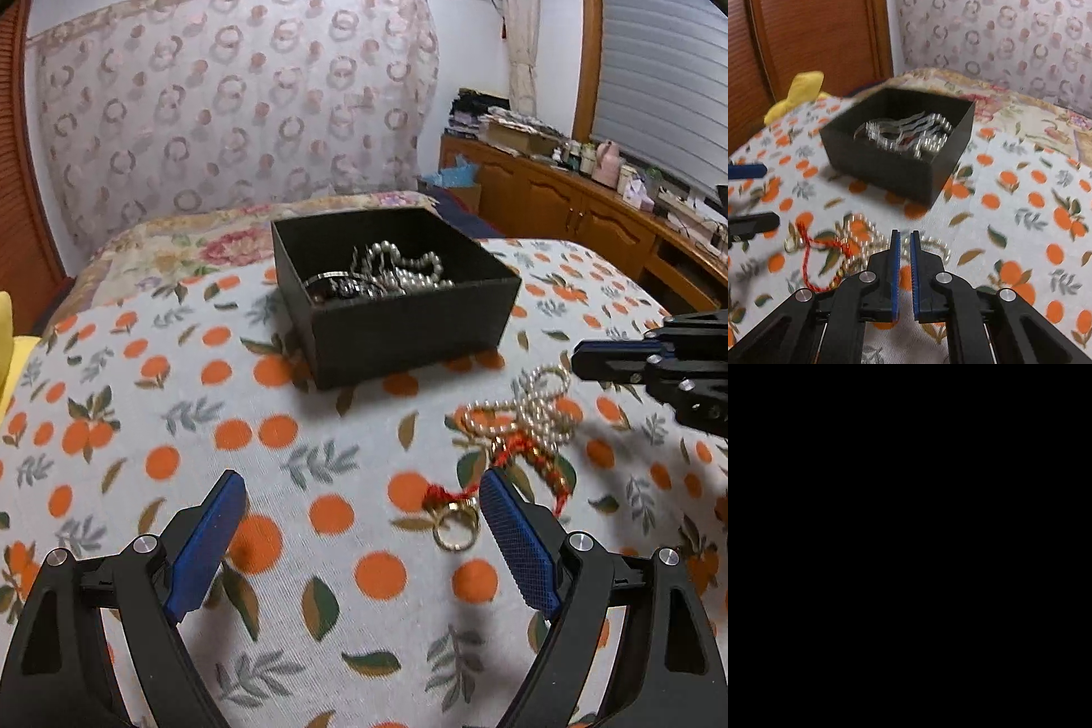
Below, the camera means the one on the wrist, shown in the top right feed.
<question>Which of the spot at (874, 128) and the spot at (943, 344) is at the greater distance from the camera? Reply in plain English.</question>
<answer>It would be the spot at (874, 128).</answer>
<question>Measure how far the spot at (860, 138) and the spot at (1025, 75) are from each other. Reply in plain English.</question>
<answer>Best guess: 1914 mm.</answer>
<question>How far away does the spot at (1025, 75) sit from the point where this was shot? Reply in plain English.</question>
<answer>That's 1485 mm.</answer>
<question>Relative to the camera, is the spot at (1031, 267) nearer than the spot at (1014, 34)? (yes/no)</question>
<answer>Yes</answer>
